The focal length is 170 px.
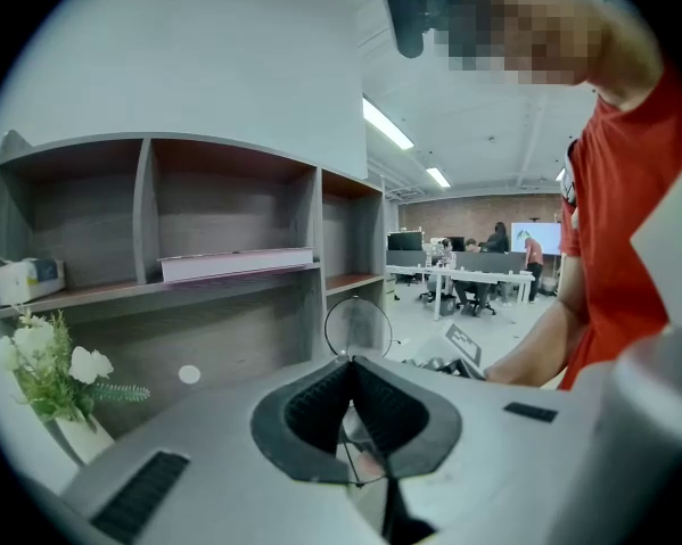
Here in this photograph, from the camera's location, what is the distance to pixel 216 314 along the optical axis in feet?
1.09

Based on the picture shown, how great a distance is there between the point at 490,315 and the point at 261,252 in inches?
129.83

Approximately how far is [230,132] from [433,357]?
0.59m

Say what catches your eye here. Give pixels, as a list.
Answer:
- glasses [355, 325]

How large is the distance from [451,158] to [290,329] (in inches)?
162.84

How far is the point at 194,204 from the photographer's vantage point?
0.907ft

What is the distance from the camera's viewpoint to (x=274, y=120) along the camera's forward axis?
14.59 inches

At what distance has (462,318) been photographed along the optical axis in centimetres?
227.8

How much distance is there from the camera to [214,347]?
32.9cm

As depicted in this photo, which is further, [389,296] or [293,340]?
[389,296]

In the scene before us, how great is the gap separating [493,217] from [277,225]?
5.40 metres

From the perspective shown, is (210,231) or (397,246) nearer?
(210,231)

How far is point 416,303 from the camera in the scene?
3.07m

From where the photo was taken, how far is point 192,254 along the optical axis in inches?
11.34

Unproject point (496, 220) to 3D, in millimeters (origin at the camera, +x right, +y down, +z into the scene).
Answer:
(4115, -1383, 3447)

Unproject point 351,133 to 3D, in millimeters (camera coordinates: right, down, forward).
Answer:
(37, -555, 570)

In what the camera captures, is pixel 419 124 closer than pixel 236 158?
No

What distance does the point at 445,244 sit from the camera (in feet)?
8.53
